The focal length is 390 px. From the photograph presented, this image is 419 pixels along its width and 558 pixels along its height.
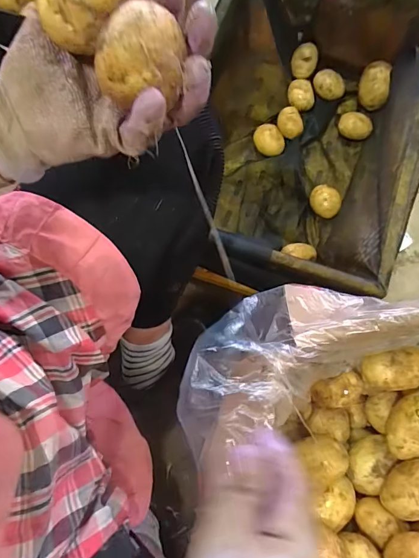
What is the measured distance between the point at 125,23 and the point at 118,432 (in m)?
0.469

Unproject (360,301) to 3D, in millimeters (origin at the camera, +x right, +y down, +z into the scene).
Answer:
(191, 28, 497)

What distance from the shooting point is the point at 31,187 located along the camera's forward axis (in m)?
0.390

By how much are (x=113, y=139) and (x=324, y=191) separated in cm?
57.3

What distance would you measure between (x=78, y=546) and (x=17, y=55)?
16.46 inches

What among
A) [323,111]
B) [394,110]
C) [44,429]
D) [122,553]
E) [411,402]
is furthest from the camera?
[323,111]

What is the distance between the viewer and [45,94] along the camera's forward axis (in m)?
0.268

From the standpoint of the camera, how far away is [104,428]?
0.517 meters

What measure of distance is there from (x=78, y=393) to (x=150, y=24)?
346 mm

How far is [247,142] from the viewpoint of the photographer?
2.826 ft

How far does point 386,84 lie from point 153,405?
30.83 inches

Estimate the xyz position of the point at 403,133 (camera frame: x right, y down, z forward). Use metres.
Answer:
(0.326, -0.246, 0.661)

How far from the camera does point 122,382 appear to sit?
0.630 m

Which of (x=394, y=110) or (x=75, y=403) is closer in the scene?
(x=75, y=403)

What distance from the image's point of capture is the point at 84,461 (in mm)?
389

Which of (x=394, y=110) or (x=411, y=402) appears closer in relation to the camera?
(x=411, y=402)

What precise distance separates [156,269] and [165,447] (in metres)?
0.371

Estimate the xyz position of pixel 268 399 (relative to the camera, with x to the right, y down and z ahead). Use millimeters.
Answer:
(55, 112, 363)

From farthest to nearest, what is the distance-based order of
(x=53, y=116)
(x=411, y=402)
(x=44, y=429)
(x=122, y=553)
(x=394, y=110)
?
(x=394, y=110)
(x=411, y=402)
(x=122, y=553)
(x=44, y=429)
(x=53, y=116)

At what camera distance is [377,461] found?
511 millimetres

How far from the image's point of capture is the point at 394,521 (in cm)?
47.0

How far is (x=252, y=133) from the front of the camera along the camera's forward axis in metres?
0.864

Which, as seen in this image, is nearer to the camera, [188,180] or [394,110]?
[188,180]
